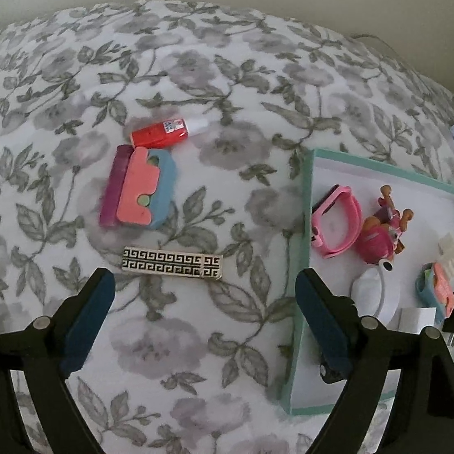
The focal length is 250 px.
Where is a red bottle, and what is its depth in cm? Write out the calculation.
Position in the image: (160, 135)
Opposite edges: (132, 143), (208, 121)
Size in the image = √((208 − 132)² + (143 − 121)²) = 79 px
Actual size ≈ 7.7 cm
Distance = focal length × actual size ÷ size in the image = 250 × 7.7 ÷ 79 = 24.4 cm
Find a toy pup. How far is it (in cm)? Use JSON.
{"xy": [378, 240], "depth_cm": 17.3}
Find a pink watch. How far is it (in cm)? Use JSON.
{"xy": [339, 192], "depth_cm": 20.3}
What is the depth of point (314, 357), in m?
0.18
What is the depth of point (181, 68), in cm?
28.0
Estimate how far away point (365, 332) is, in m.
0.06
